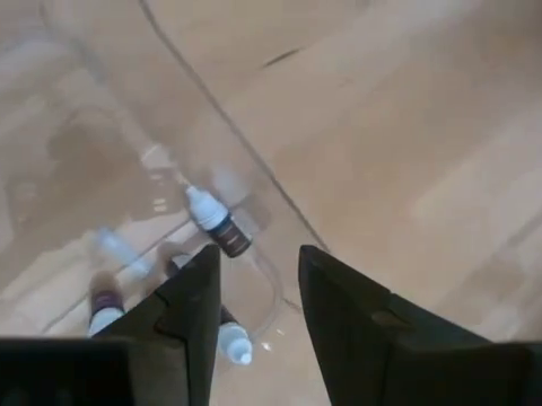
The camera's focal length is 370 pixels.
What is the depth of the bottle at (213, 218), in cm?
21.6
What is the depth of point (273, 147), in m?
0.23
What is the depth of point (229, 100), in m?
0.22
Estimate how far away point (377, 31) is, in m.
0.24
